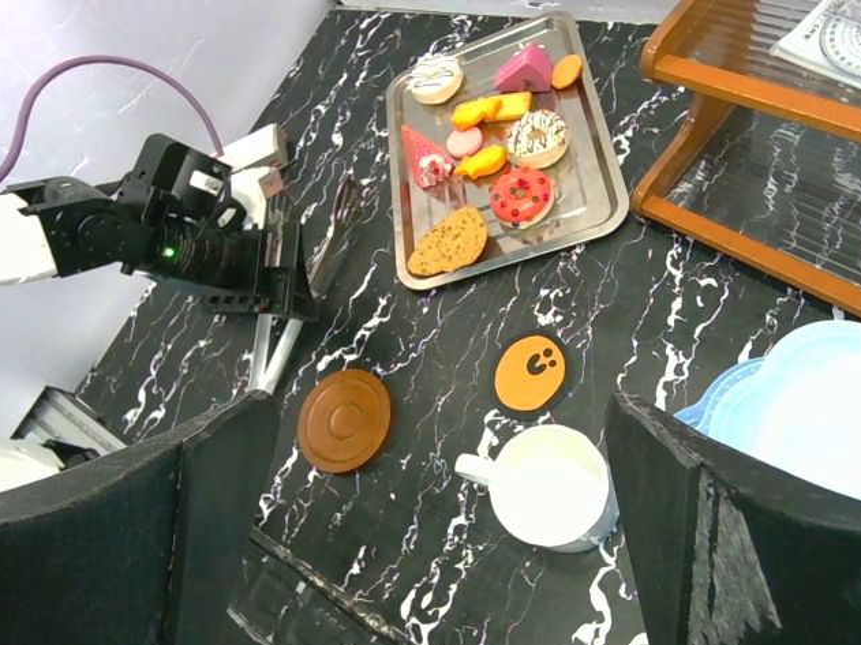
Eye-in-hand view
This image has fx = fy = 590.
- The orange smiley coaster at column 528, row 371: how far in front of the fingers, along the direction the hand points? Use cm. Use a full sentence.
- Moving straight along its axis, the tool tip reaches the level of the orange smiley coaster at column 528, row 371 after 25.1 cm.
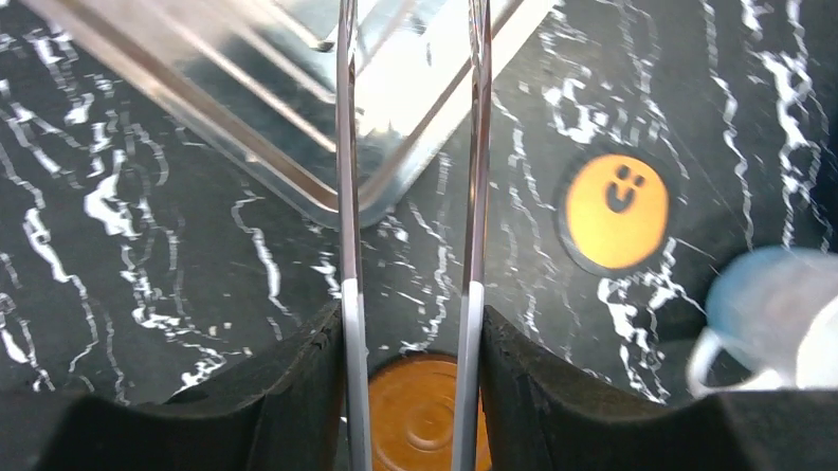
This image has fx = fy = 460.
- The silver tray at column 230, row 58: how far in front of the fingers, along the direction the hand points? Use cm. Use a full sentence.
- Moving straight along its axis, the tool tip reaches the level of the silver tray at column 230, row 58 after 19.1 cm.
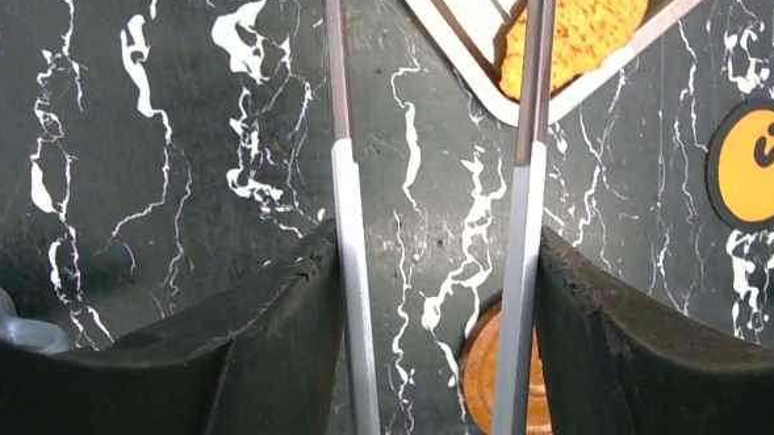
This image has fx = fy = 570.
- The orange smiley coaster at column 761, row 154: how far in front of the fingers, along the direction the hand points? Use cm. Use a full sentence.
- Moving straight along its axis, the tool tip reaches the level of the orange smiley coaster at column 761, row 154 after 16.7 cm.
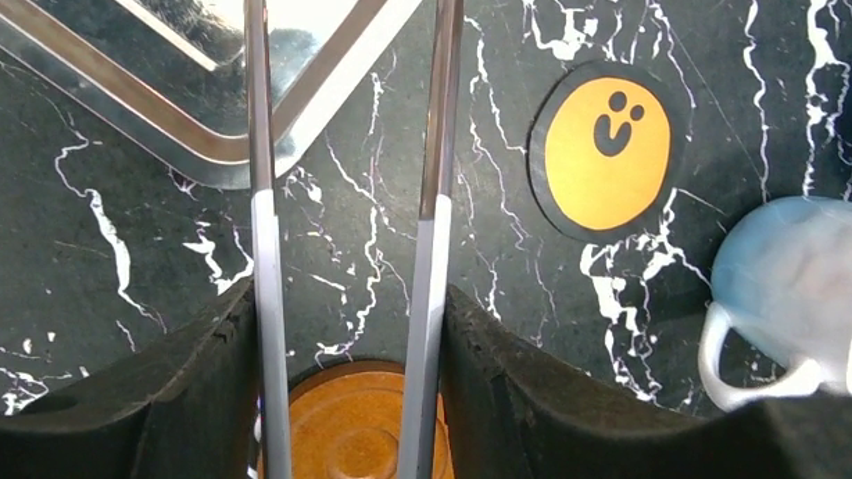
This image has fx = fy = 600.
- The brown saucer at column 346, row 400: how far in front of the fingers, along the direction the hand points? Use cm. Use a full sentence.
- Moving straight along its axis, the tool tip reaches the level of the brown saucer at column 346, row 400 after 4.1 cm.
